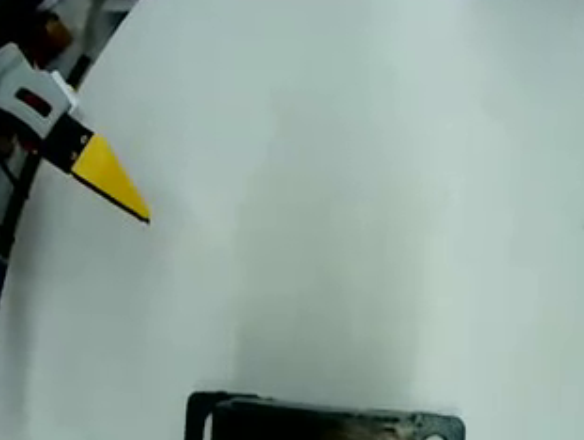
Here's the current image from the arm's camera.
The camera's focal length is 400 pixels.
Operator: Work out which of pixel (53, 160) and pixel (581, 12) is closer to the camera.
[a] pixel (581, 12)
[b] pixel (53, 160)
Robot: [b]
Operator: Work out which of pixel (111, 230) and pixel (568, 408) is closer to the camera.
[a] pixel (111, 230)
[b] pixel (568, 408)
Robot: [b]
Operator: Work out which of pixel (372, 55) and pixel (361, 388) is closer to the camera.
[a] pixel (361, 388)
[b] pixel (372, 55)
Robot: [a]
Operator: Estimate depth: pixel (292, 147).
[a] 14.7 inches
[b] 9.4 inches
Robot: [b]
